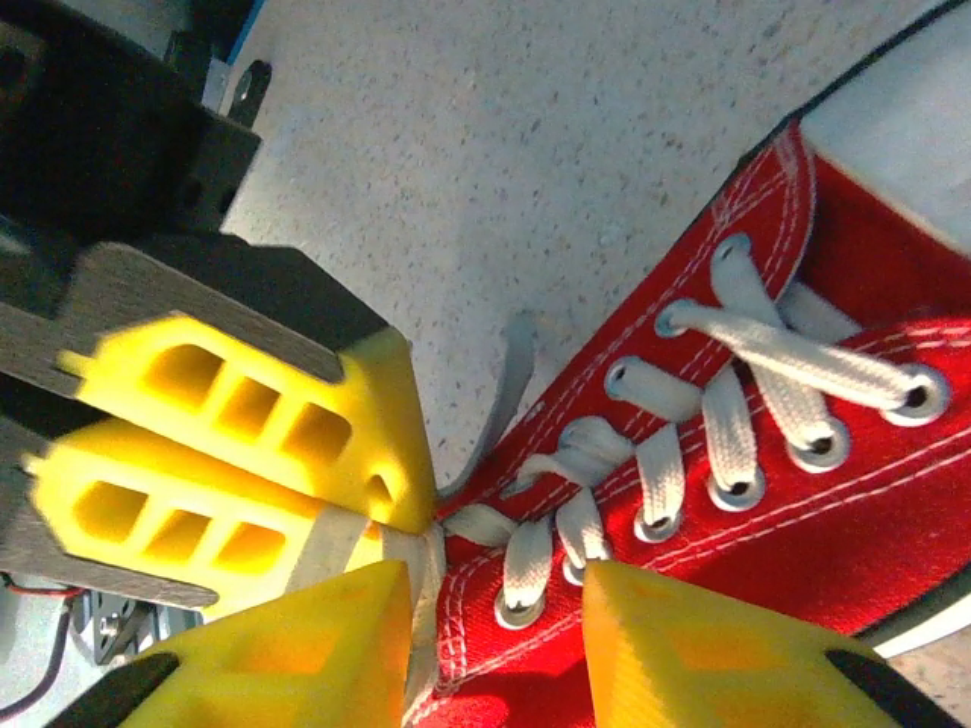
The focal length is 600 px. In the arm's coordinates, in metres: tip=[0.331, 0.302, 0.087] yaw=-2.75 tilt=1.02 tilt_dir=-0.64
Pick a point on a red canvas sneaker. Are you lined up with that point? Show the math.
Red canvas sneaker: at (753, 439)
Where the gripper would land if lowered vertically: (566, 590)
Offset right in the image ≈ 0.033 m
Offset up in the image ≈ 0.024 m
Image right, in the arm's axes = (cos(yaw), sin(yaw)) = (cos(-2.75), sin(-2.75)) = (-0.924, -0.382)
Image up, in the arm's axes = (-sin(yaw), cos(yaw)) = (0.382, -0.924)
Move = offset right * image right + offset up * image up = 0.033 * (-0.924, -0.382) + 0.024 * (0.382, -0.924) = (-0.021, -0.035) m
New position = tip + move = (0.331, 0.302) + (-0.021, -0.035) = (0.310, 0.267) m
Distance to move = sqrt((-0.021)^2 + (-0.035)^2) = 0.041 m
Lined up (within 0.02 m)? 0.041 >= 0.02, so no
